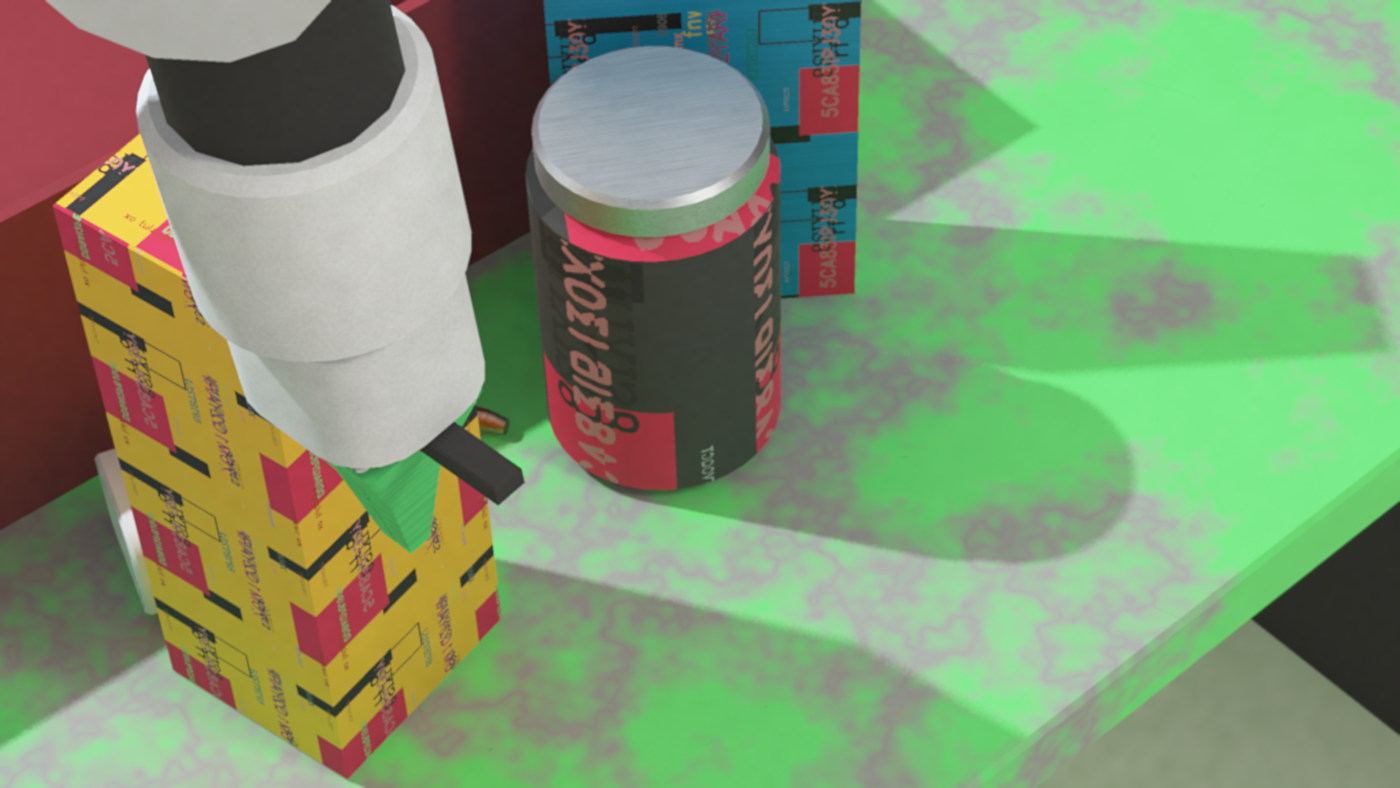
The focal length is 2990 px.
(1) Could you estimate how far the jar located at (657, 266) is from the camera? Roughly is fine.
Solution: 0.87m
(2) So how far away from us is the spot at pixel (475, 223) in this picture? Roughly is fine.
Solution: 1.01m
(3) From the camera, how far is the spot at pixel (821, 81)? Roughly is fine.
Solution: 0.93m
(4) Which is closer: the spot at pixel (765, 503), the spot at pixel (351, 341)?
Solution: the spot at pixel (351, 341)
(5) depth from camera for the spot at pixel (493, 208)
Roughly is fine.
Solution: 1.01m
(6) How far does the spot at pixel (320, 666) lie from the point of view of this shot? Roughly is fine.
Solution: 0.84m
(7) what depth is the spot at pixel (745, 414) at
Roughly is fine.
Solution: 0.93m
(8) What is the distance between the jar located at (657, 266) and the spot at pixel (351, 341), measured point to point? Roughly is fine.
Solution: 0.25m
